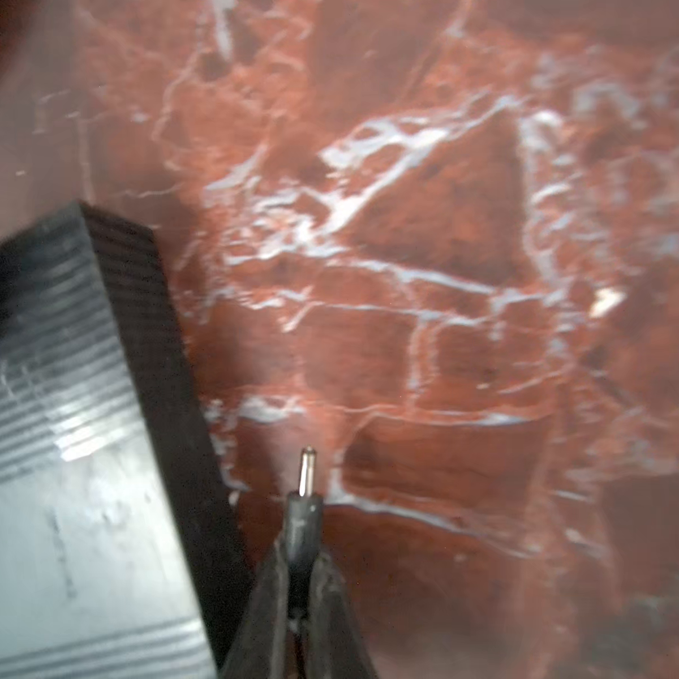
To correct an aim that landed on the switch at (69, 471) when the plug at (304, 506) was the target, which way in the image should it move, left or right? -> right
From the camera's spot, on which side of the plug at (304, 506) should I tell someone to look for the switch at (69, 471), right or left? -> left
